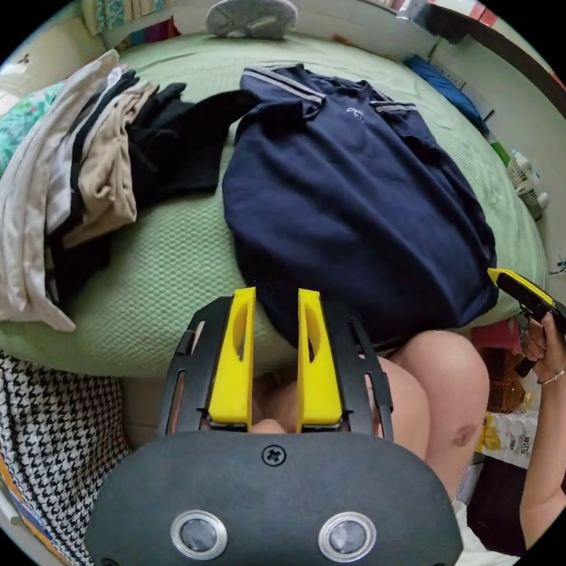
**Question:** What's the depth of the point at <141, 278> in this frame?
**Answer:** 9.4 inches, roughly.

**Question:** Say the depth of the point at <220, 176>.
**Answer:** 11.1 inches or so.

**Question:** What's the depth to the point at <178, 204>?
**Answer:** About 10.4 inches from the camera.

